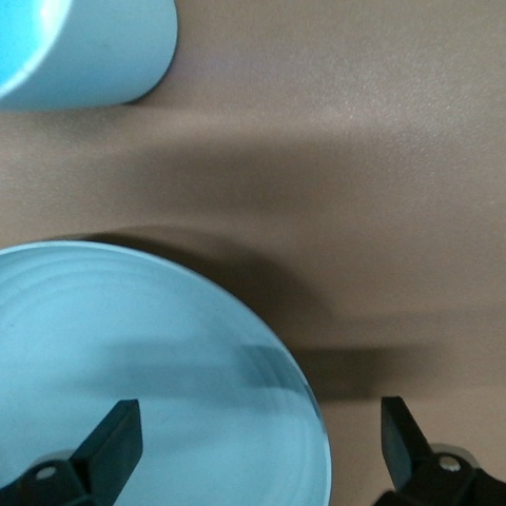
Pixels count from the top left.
Q1. Spatially speaking, is the cup at [119, 53] on the right-hand side of the gripper?
A: No
B: Yes
A1. A

Q2. The blue plate at [67, 327] doesn't move. Which direction in the frame, up or down, does the cup at [119, 53] have to travel to reach it?
A: up
B: down
A2. B

Q3. Horizontal centring check: should the blue plate at [67, 327] move left or right, with the camera held still?
A: left
B: right
A3. B

Q4. Relative to the camera, is the blue plate at [67, 327] closer or farther than the cup at [119, 53]?
A: farther
B: closer
A4. A

